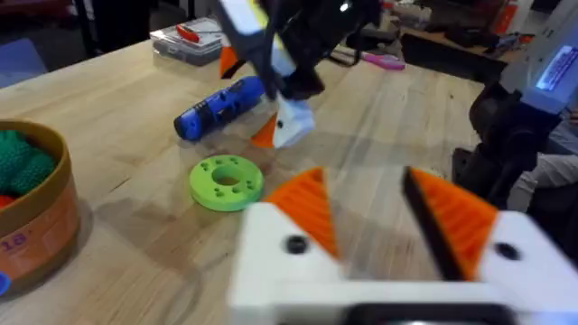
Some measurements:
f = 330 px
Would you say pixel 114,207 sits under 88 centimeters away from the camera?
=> Yes
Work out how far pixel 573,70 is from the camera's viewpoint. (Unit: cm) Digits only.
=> 31.4
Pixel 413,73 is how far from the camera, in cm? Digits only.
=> 82.8
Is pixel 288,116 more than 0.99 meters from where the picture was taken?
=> No
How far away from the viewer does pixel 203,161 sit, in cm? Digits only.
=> 41.9
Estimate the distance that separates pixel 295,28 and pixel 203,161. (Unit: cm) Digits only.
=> 19.4
